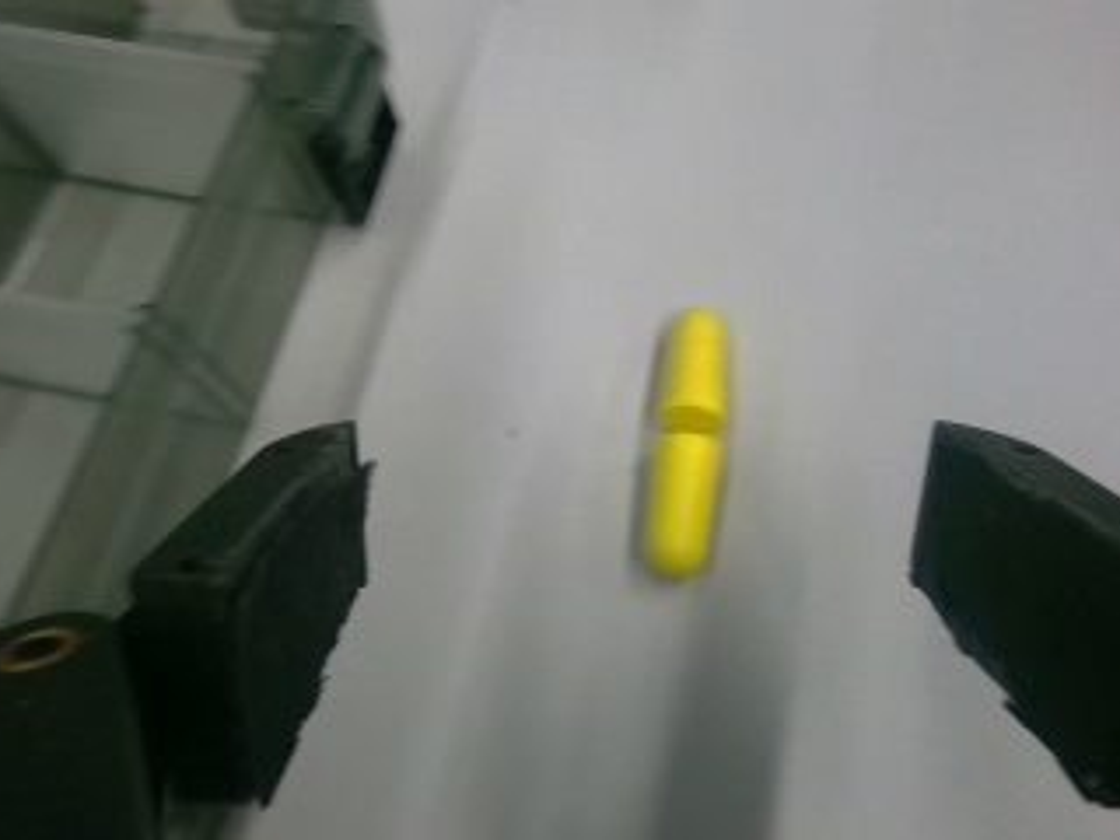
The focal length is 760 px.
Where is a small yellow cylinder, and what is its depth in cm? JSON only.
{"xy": [691, 411], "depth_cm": 13.9}
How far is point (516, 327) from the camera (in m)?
0.157
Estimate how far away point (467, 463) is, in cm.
14.7
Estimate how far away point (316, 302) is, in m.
0.160
